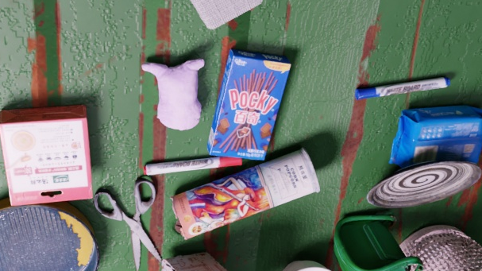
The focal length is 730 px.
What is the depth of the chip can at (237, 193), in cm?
108.8
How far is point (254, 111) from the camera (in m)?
1.020
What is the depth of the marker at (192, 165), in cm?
107.1
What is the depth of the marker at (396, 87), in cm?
108.1
